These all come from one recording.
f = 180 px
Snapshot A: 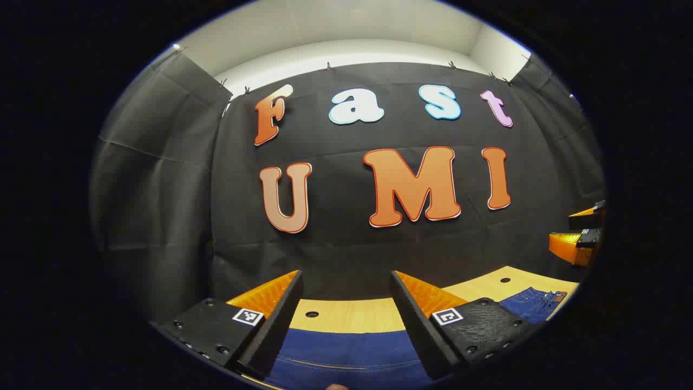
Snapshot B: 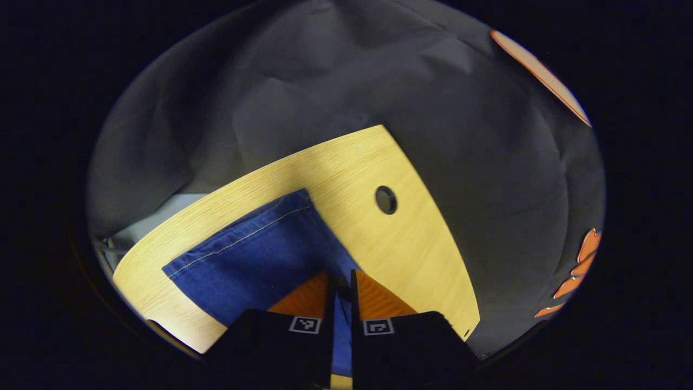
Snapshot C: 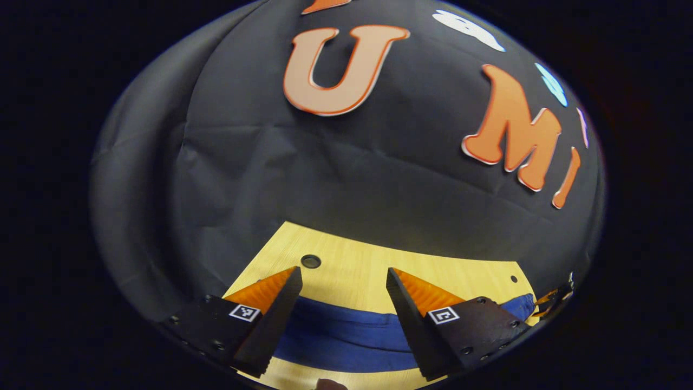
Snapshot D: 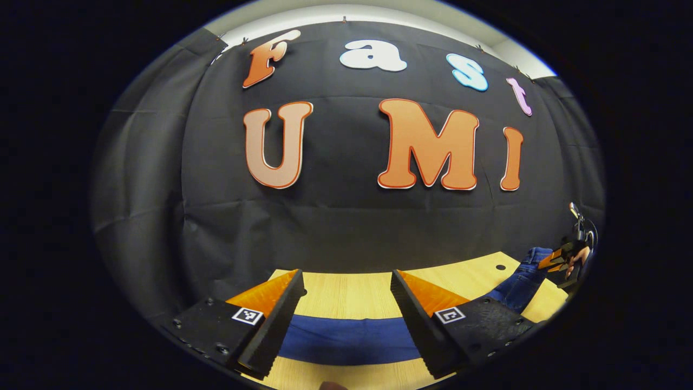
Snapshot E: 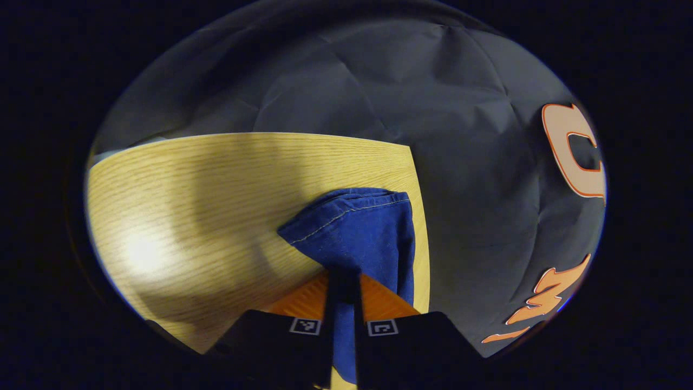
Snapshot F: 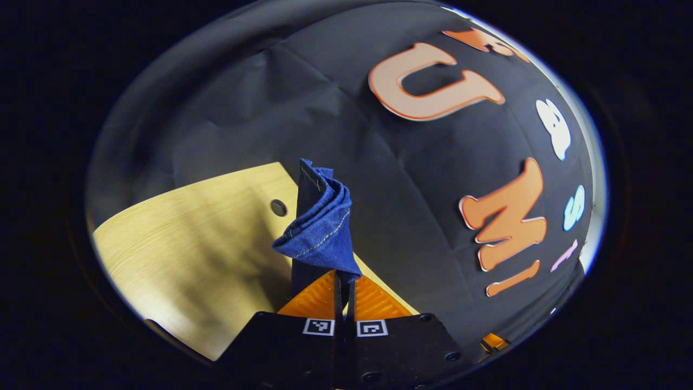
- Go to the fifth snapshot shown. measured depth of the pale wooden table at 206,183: 0.073 m
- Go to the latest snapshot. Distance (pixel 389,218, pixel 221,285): 0.471 m
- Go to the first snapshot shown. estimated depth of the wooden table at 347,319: 0.513 m
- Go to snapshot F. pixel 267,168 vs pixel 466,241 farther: Pixel 267,168
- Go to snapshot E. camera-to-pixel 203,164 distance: 0.071 m
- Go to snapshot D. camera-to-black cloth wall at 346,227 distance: 0.576 m
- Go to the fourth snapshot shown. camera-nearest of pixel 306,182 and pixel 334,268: Pixel 306,182
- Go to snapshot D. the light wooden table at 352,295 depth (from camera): 0.534 m
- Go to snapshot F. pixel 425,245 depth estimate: 0.502 m
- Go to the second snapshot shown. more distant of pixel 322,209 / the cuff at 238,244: Pixel 322,209
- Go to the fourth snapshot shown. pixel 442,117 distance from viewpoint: 0.457 m
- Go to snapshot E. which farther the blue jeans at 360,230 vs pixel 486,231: Pixel 486,231
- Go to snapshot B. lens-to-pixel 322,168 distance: 0.283 m
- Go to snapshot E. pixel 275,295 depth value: 0.093 m
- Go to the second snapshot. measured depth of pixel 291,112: 0.419 m
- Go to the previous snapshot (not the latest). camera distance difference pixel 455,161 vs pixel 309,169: 0.221 m
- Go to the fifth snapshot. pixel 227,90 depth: 0.315 m
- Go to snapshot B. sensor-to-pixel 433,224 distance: 0.413 m
